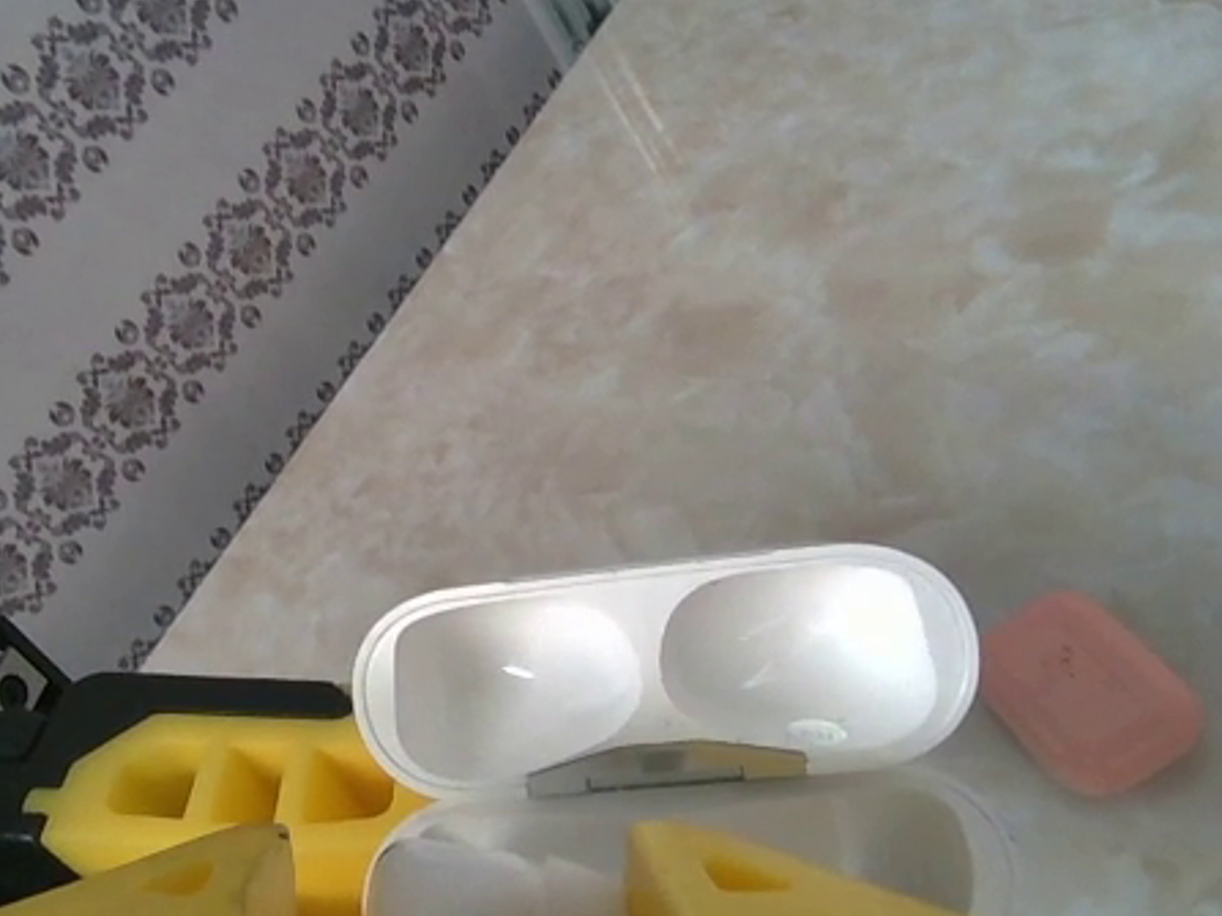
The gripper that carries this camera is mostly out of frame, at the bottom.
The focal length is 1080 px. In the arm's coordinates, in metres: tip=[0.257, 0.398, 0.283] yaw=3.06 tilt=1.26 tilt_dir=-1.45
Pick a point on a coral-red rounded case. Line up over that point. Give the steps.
Coral-red rounded case: at (1089, 693)
Going straight down, the gripper lands at: (461, 877)
Error right in the picture ≈ 0.060 m
Error up in the picture ≈ 0.125 m
Picture right, in the arm's axes = (cos(yaw), sin(yaw)) = (cos(3.06), sin(3.06)) = (-0.997, 0.082)
Picture up, in the arm's axes = (-sin(yaw), cos(yaw)) = (-0.082, -0.997)
Move = error right * picture right + error up * picture up = 0.060 * (-0.997, 0.082) + 0.125 * (-0.082, -0.997) = (-0.070, -0.120) m
Goal = tip + move = (0.257, 0.398) + (-0.070, -0.120) = (0.187, 0.278) m
Length of the move = sqrt((-0.070)^2 + (-0.120)^2) = 0.139 m
Lined up already (within 0.02 m)? 0.139 >= 0.02, so no
